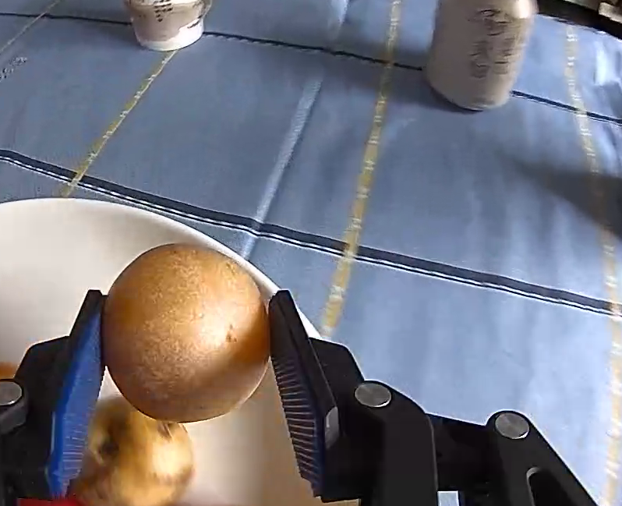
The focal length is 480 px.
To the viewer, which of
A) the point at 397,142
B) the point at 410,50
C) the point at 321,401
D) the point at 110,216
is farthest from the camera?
the point at 410,50

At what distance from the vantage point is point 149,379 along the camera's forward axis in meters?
0.102

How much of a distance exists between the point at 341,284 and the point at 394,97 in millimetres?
146

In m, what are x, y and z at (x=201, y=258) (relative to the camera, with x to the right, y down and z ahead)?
(-0.025, 0.001, 0.108)

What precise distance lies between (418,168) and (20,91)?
280mm

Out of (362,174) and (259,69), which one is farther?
(259,69)

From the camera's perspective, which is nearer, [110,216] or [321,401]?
[321,401]

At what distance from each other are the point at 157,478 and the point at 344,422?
8.4cm

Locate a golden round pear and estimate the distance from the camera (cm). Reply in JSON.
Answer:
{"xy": [185, 331], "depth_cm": 10.1}

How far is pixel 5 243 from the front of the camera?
18.9cm

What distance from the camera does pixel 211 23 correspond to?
0.342 meters

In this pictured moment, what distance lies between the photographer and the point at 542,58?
1.129 ft

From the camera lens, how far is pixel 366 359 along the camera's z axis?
0.207 meters

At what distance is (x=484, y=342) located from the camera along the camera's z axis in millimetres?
215

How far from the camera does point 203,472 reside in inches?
6.60

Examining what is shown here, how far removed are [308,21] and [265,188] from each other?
17.5cm

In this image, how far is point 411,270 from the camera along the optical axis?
0.234m

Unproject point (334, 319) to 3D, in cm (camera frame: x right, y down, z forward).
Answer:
(1.1, 3.0, 21.6)
